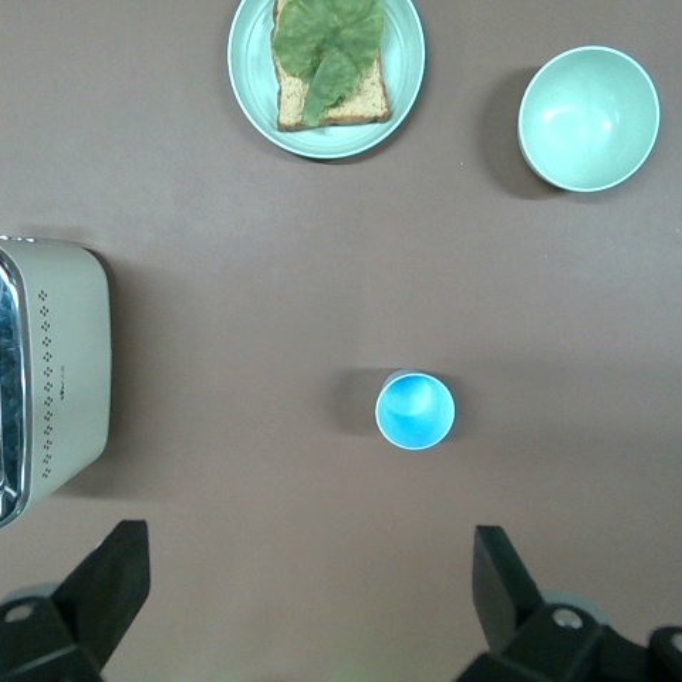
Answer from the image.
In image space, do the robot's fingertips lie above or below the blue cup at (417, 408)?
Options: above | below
below

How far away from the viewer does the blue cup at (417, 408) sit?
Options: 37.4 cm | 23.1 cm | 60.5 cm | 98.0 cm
60.5 cm

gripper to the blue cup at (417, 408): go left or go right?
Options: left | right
right

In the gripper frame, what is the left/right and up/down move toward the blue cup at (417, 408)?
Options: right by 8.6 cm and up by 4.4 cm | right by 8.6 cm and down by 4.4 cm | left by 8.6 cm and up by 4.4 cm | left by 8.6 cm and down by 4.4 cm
right by 8.6 cm and down by 4.4 cm

